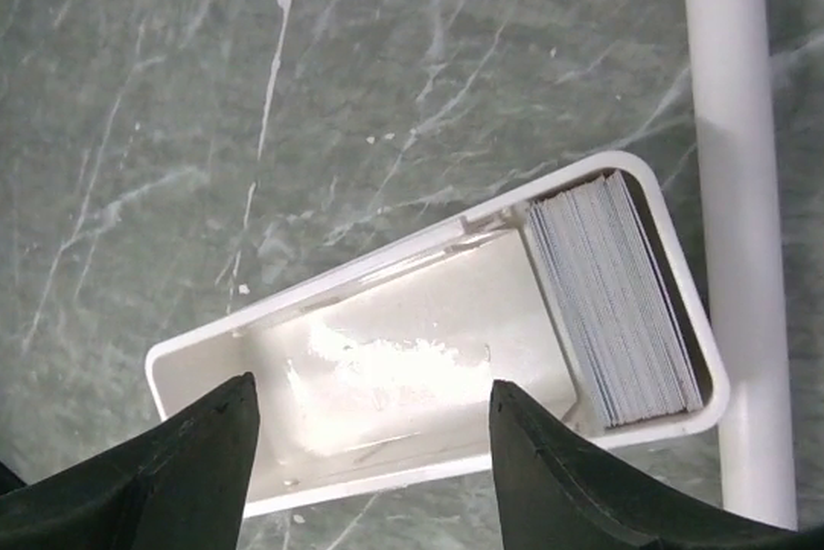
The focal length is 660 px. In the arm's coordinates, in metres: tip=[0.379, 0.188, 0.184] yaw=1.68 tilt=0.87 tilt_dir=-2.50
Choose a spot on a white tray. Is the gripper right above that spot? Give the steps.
White tray: pixel (197, 366)
Where the gripper would land: (584, 300)
Gap right in the picture ≈ -0.194 m
Gap up in the picture ≈ -0.044 m
Picture right, in the arm's axes = (cos(yaw), sin(yaw)) = (cos(1.68), sin(1.68)) = (-0.109, 0.994)
Picture up, in the arm's axes = (-sin(yaw), cos(yaw)) = (-0.994, -0.109)
Move = gap right × picture right + gap up × picture up = -0.194 × (-0.109, 0.994) + (-0.044) × (-0.994, -0.109) = (0.065, -0.188) m
Goal = tip + move = (0.379, 0.188) + (0.065, -0.188) = (0.444, 0.000) m
Distance to move = √(0.065² + (-0.188)²) = 0.199 m
Lined up (within 0.02 m)? 0.199 ≥ 0.02, so no
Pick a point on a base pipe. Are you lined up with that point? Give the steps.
Base pipe: pixel (736, 221)
Where the gripper would land: (584, 300)
Gap right in the picture ≈ 0.060 m
Gap up in the picture ≈ 0.036 m
Picture right, in the arm's axes = (cos(yaw), sin(yaw)) = (cos(1.68), sin(1.68)) = (-0.109, 0.994)
Picture up, in the arm's axes = (-sin(yaw), cos(yaw)) = (-0.994, -0.109)
Move = gap right × picture right + gap up × picture up = 0.060 × (-0.109, 0.994) + 0.036 × (-0.994, -0.109) = (-0.042, 0.056) m
Goal = tip + move = (0.379, 0.188) + (-0.042, 0.056) = (0.337, 0.244) m
Distance to move = √((-0.042)² + 0.056²) = 0.070 m
Lined up (within 0.02 m)? 0.070 ≥ 0.02, so no
